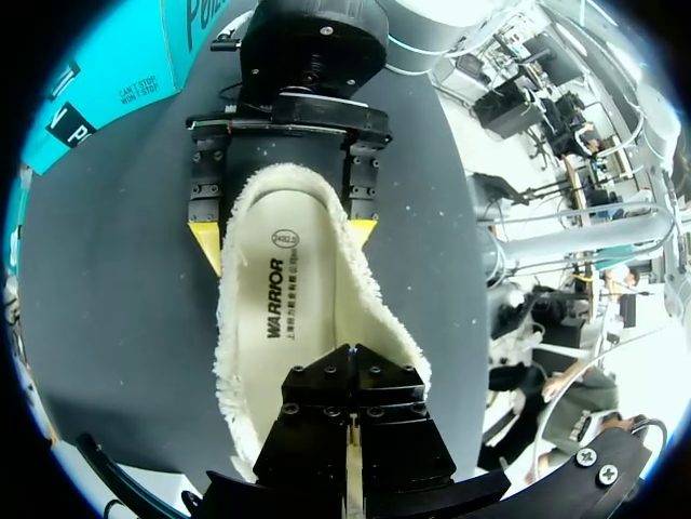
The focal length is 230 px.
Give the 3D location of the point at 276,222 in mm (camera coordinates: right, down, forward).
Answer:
(-49, -28, 140)

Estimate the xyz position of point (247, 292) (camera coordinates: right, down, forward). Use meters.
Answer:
(-0.066, 0.017, 0.133)

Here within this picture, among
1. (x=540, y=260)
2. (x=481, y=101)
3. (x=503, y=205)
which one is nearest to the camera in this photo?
(x=540, y=260)

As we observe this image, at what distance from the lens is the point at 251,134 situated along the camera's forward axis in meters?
0.16

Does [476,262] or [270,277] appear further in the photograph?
[476,262]

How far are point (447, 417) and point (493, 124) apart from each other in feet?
7.23

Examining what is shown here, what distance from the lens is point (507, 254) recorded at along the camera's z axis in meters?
0.82

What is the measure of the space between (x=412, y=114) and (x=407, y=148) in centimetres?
6.8

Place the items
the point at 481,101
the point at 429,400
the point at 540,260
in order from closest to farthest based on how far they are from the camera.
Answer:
the point at 429,400 < the point at 540,260 < the point at 481,101

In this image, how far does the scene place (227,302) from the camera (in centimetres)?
9.4

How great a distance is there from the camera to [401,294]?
0.20 meters

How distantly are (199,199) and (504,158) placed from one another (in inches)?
98.50

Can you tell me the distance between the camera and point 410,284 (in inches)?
8.13

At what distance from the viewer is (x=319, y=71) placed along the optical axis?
0.315 ft

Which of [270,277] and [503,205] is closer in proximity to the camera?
[270,277]

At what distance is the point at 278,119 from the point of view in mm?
107

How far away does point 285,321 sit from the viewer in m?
0.14

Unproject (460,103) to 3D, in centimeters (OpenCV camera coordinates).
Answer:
(95.1, -143.0, 146.2)

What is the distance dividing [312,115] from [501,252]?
99.9 cm

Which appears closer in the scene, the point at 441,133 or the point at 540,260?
the point at 441,133

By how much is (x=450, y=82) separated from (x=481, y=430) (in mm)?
2008

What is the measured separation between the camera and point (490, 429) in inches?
47.96

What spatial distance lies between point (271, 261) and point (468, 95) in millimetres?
2153
